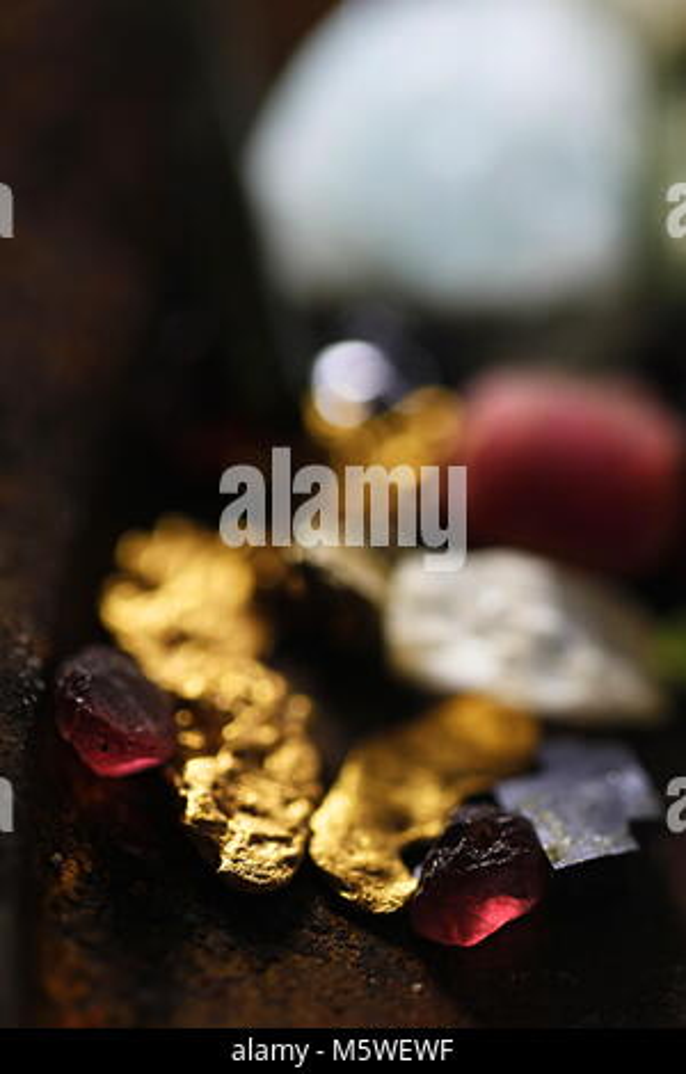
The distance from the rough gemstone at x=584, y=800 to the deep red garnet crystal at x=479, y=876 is 0.7 cm.
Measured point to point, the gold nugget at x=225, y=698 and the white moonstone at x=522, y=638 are 1.4 cm apart.
